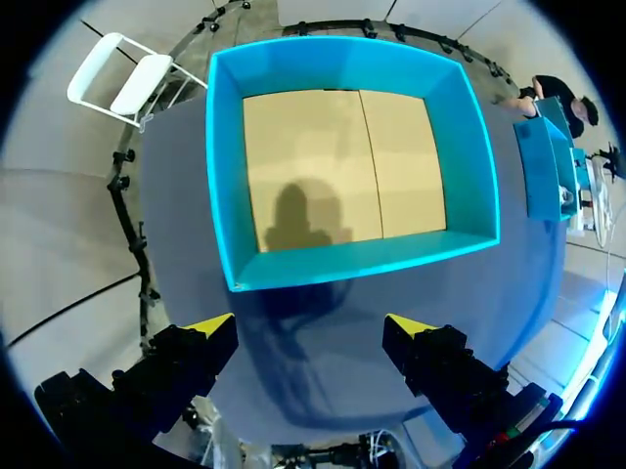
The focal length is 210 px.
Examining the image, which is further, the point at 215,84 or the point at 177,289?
the point at 177,289

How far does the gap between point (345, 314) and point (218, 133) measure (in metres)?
0.352

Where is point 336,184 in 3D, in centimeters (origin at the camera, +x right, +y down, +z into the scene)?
(4.2, -9.0, 32.7)

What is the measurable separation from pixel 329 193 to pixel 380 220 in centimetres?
10.0

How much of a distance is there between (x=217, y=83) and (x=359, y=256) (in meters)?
0.281

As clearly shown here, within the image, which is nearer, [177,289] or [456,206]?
[456,206]

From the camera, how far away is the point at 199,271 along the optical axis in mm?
338

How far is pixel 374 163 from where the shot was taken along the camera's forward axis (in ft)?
1.066

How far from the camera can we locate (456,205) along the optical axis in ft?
1.009

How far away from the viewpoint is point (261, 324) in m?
0.359

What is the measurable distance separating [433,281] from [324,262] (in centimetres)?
27.2

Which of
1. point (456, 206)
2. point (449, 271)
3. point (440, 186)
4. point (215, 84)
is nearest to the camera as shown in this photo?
point (215, 84)

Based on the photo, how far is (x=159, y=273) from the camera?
1.100 ft

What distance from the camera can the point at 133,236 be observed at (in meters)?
0.996

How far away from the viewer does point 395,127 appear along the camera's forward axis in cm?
31.6

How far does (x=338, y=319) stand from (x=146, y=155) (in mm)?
511

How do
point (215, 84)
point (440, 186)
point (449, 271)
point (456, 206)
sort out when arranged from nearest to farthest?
point (215, 84)
point (456, 206)
point (440, 186)
point (449, 271)

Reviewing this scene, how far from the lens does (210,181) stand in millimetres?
184

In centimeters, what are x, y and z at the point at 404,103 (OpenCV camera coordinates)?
(18.1, -26.5, 30.8)

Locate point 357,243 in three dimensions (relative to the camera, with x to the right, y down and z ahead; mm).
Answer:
(73, 7, 323)

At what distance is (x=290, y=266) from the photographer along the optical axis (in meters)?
0.248

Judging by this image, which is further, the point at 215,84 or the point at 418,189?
the point at 418,189

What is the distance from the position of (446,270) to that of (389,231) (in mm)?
170
